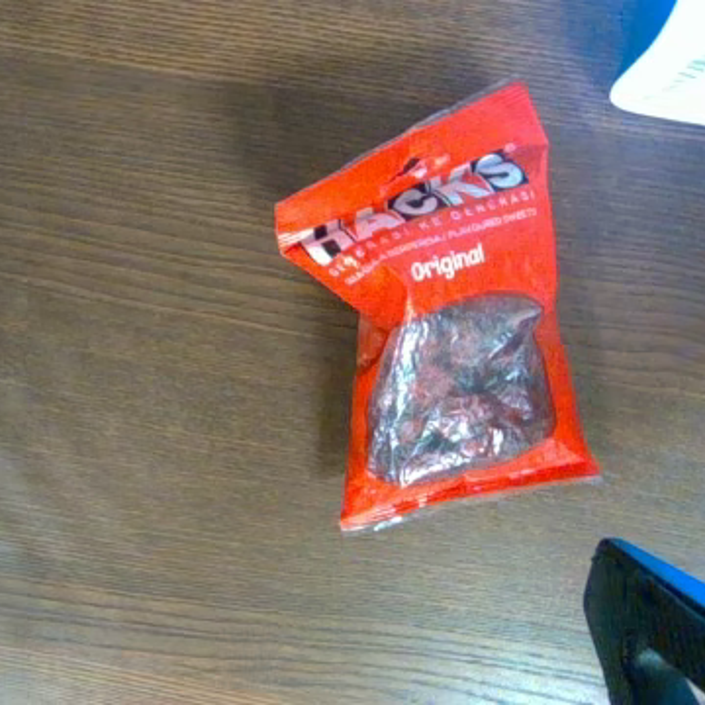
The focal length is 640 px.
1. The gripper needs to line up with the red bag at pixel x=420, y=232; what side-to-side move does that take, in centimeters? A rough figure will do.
Just about 5 centimeters to the right.
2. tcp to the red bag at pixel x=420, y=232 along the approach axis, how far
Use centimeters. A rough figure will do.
I'd say 15 centimeters.
